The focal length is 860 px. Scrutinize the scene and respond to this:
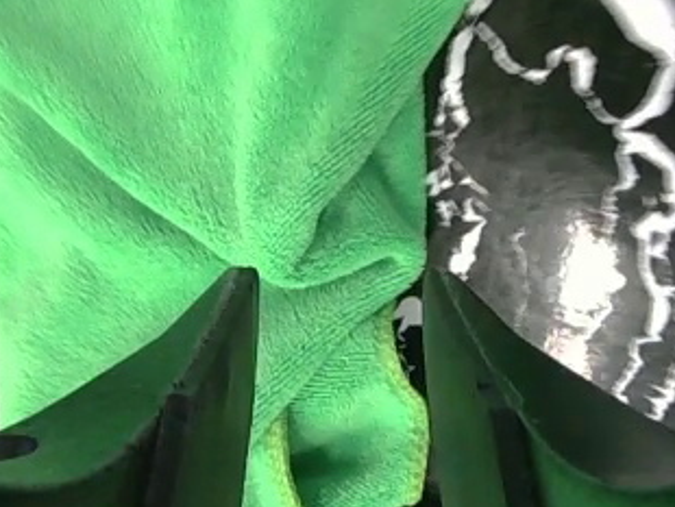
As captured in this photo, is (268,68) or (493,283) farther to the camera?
(493,283)

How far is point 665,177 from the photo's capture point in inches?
8.56

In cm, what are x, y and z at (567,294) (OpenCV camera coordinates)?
(6.4, 1.1, 23.7)

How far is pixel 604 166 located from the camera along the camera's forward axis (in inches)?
8.71

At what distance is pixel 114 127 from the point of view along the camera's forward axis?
0.235 meters

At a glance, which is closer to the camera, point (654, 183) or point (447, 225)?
point (654, 183)

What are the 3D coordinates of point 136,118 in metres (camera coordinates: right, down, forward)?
(-0.056, -0.038, 0.236)

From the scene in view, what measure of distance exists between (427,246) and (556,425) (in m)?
0.163

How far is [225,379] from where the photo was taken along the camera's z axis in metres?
0.113

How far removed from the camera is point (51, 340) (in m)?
0.265

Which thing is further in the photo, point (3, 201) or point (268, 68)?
point (3, 201)

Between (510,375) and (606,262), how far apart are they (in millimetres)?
143

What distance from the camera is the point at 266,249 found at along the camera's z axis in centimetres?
21.9

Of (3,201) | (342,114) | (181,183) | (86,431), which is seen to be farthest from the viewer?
(3,201)

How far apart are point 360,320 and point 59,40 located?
116 millimetres

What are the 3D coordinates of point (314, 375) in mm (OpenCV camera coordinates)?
(-6, 33, 235)

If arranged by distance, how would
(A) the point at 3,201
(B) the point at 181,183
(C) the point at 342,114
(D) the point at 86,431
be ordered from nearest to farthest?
(D) the point at 86,431 < (C) the point at 342,114 < (B) the point at 181,183 < (A) the point at 3,201

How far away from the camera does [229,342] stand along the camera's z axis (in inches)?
4.59

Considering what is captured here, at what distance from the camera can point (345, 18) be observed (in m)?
0.213

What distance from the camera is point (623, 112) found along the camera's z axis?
0.215m

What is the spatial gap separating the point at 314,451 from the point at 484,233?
0.079 meters

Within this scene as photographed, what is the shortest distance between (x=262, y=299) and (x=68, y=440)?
0.152m

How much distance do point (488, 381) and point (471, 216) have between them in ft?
0.475
